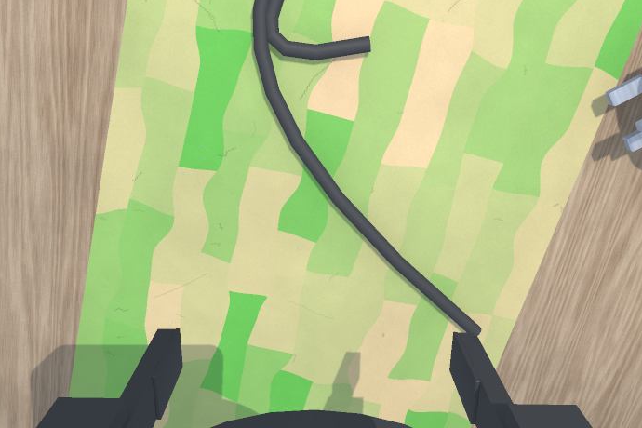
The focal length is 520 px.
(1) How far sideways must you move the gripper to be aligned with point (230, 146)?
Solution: Close to 0.040 meters left.
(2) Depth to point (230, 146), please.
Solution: It's about 0.239 meters away.
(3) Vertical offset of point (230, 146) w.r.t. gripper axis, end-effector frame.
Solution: Move 0.041 meters up.
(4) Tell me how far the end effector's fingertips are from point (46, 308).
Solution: 0.174 meters away.
